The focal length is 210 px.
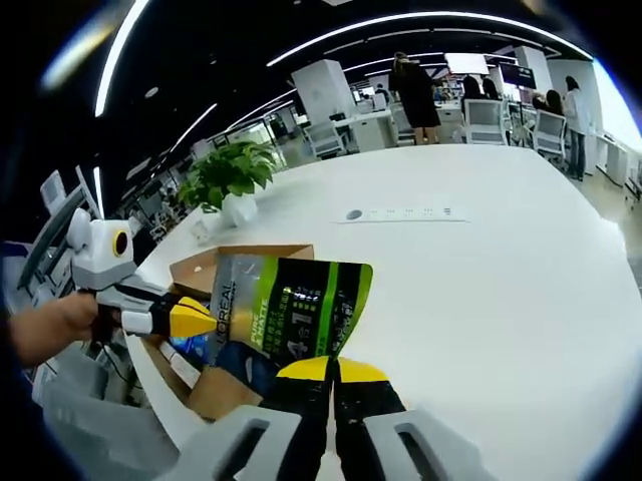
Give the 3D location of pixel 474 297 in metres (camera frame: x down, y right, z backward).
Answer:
(0.053, 0.194, -0.232)

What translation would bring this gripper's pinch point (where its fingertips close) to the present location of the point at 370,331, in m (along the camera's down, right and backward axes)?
(0.040, 0.041, -0.131)

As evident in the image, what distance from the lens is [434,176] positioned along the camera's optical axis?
518 millimetres

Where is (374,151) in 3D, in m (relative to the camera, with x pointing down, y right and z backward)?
(-0.503, 0.212, -0.899)

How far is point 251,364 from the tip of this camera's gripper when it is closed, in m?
0.08

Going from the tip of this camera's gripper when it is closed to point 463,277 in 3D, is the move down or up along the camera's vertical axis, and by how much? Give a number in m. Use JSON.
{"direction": "up", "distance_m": 0.027}

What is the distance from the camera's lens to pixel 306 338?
13.0 cm

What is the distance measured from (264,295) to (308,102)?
5715 mm

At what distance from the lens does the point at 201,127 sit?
4431 mm

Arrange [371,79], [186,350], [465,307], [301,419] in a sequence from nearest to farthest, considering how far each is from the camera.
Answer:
[301,419], [465,307], [186,350], [371,79]

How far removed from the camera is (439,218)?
1.236 ft

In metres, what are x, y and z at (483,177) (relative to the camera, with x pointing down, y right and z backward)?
(-0.219, 0.419, -0.439)

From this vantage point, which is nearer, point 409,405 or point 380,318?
point 409,405

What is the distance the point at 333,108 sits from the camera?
4263 millimetres

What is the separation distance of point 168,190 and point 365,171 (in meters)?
6.46

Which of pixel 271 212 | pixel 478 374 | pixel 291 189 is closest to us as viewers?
pixel 478 374

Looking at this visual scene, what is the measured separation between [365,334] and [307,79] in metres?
5.80

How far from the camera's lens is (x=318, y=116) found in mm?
4475

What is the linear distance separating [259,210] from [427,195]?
1.973 feet

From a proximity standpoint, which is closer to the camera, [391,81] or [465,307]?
[465,307]

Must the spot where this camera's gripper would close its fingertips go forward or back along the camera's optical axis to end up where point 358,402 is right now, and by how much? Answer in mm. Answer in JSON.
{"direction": "back", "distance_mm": 61}

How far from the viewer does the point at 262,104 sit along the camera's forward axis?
4558 mm

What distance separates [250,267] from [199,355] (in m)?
0.20

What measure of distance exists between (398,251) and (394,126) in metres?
2.94

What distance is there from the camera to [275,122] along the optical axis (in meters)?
4.90

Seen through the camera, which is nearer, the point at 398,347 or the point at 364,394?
the point at 364,394

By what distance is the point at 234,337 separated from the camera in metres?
0.16
